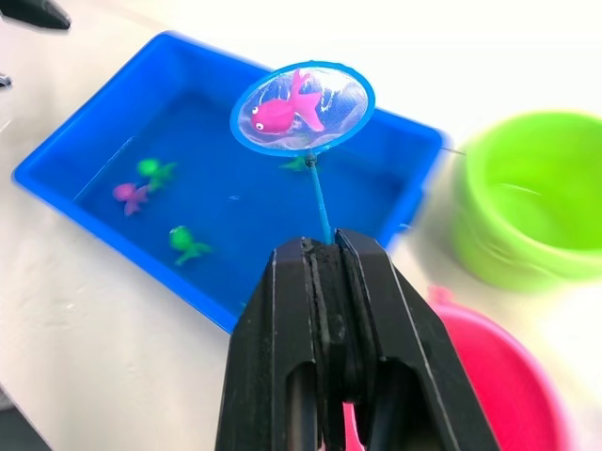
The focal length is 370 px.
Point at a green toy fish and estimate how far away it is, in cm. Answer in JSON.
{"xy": [181, 237], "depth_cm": 30.6}
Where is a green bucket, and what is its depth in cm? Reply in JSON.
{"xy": [533, 162], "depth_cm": 27.0}
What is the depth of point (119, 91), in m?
0.337
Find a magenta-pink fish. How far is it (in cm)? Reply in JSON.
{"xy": [126, 193], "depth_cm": 34.0}
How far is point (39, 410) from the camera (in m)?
0.279
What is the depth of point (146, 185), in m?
0.346
